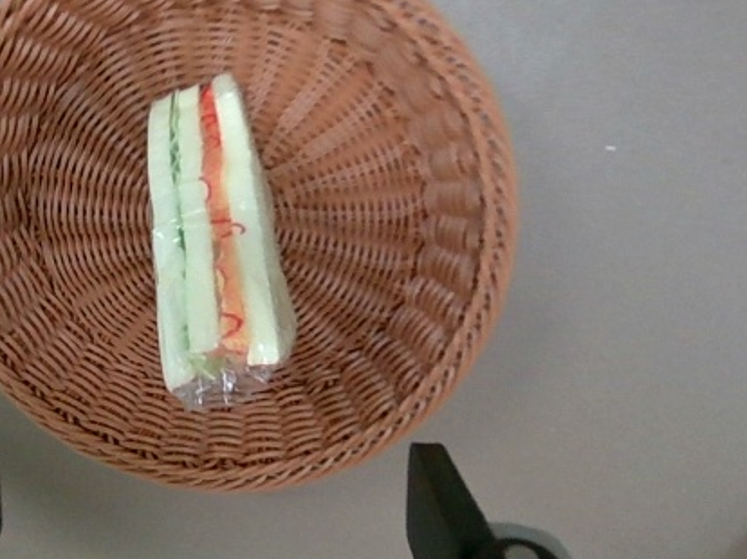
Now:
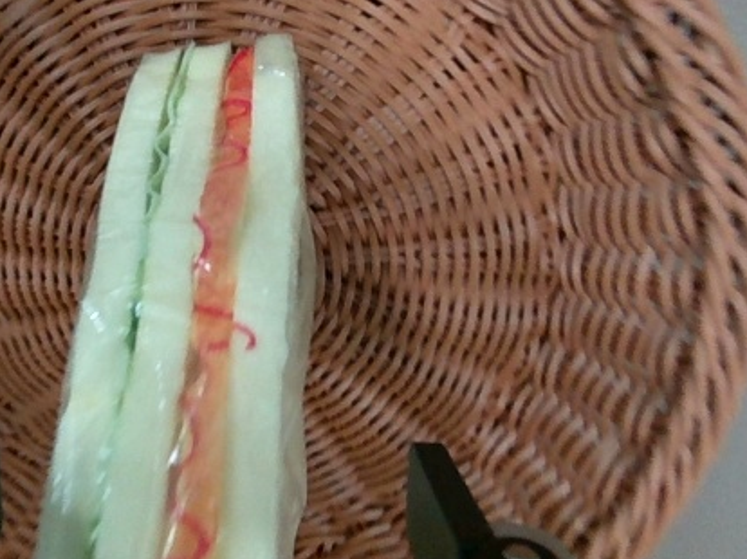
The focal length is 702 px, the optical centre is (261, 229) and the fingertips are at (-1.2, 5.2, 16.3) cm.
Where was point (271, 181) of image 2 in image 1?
[236, 150]
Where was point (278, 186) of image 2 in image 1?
[240, 152]
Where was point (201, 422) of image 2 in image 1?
[225, 270]
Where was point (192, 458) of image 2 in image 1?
[225, 287]
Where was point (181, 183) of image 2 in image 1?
[189, 162]
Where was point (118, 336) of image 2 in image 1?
[175, 243]
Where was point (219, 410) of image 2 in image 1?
[233, 262]
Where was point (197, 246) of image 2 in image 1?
[205, 191]
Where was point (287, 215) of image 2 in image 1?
[248, 165]
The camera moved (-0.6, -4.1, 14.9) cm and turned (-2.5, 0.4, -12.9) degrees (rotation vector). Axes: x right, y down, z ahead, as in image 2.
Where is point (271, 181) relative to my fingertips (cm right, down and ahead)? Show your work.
Same point in image 1: (236, 150)
Lens distortion: small
With the camera's turn undone = (236, 150) rotated by (2.5, -0.4, 12.9) degrees = (253, 115)
Shift in y = 115 - 181 = -66 px
Pixels from centre = 115 - 229 = -114 px
Depth = (focal length * move down - pixels from centre * move ahead) / shift = (702 * (-4.1) - (-114) * 14.9) / (-66) = (-2878.2 - (-1698.6)) / (-66) = -1179.6 / (-66) = 17.9 cm
Right of the camera = (x - centre x) * depth / focal length = (271 - 261) * 17.9 / 702 = 0.3 cm
Down from the camera = (y - centre y) * depth / focal length = (181 - 229) * 17.9 / 702 = -1.2 cm
Offset = (right, down, depth) - fingertips = (0.3, -1.2, 17.9) - (-1.2, 5.2, 16.3) = (1.5, -6.4, 1.6) cm
Between the fingers? no
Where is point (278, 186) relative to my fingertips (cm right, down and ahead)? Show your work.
Same point in image 1: (240, 152)
Lens distortion: small
With the camera's turn undone = (240, 152) rotated by (2.5, -0.4, 12.9) degrees = (256, 118)
Shift in y = 118 - 186 = -68 px
Pixels from centre = 118 - 229 = -111 px
Depth = (focal length * move down - pixels from centre * move ahead) / shift = (702 * (-4.1) - (-111) * 14.9) / (-68) = (-2878.2 - (-1653.9)) / (-68) = -1224.3 / (-68) = 18.0 cm
Right of the camera = (x - centre x) * depth / focal length = (278 - 261) * 18.0 / 702 = 0.4 cm
Down from the camera = (y - centre y) * depth / focal length = (186 - 229) * 18.0 / 702 = -1.1 cm
Offset = (right, down, depth) - fingertips = (0.4, -1.1, 18.0) - (-1.2, 5.2, 16.3) = (1.6, -6.3, 1.7) cm
Between the fingers? no
